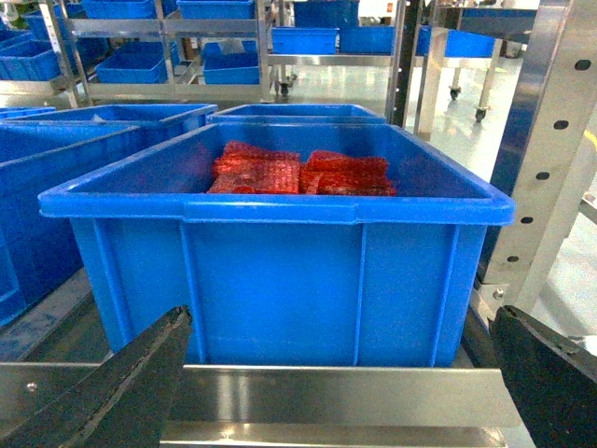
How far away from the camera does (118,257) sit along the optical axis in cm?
29.5

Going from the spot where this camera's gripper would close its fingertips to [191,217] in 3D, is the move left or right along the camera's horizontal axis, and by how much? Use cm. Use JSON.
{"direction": "left", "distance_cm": 8.9}

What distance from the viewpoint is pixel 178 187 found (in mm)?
504

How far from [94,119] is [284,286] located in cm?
88.8

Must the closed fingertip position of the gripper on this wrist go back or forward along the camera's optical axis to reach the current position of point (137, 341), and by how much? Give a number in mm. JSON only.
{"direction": "back", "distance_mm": 19}

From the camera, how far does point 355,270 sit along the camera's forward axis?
287 mm

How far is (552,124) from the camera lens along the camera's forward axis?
0.330 meters

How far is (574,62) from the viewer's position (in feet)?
0.995

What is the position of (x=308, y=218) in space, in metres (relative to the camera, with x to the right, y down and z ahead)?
(0.003, -0.009, 0.261)

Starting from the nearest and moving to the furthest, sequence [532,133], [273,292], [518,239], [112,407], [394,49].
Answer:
[112,407] → [273,292] → [532,133] → [518,239] → [394,49]

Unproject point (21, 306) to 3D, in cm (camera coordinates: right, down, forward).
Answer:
(-30.9, 8.1, 41.0)

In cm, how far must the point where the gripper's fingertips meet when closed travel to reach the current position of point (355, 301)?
20.3

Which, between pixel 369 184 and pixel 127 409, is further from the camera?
pixel 369 184

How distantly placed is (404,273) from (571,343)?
0.203 metres

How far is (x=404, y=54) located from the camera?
0.898 meters

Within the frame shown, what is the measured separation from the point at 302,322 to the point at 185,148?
1.129 ft

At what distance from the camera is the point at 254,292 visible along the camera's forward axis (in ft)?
0.981

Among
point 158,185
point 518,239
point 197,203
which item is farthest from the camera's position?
point 158,185

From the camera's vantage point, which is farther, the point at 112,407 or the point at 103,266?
the point at 103,266

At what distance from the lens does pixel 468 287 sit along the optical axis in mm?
290

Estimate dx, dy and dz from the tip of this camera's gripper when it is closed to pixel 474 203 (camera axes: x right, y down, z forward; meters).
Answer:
(0.111, -0.044, 0.162)

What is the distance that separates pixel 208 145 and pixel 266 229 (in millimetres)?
416

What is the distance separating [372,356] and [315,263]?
0.345 feet

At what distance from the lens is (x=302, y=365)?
13.09 inches

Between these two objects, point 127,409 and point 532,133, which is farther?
point 532,133

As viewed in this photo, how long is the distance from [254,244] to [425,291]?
0.453 feet

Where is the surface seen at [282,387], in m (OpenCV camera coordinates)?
(-0.019, 0.135, 0.324)
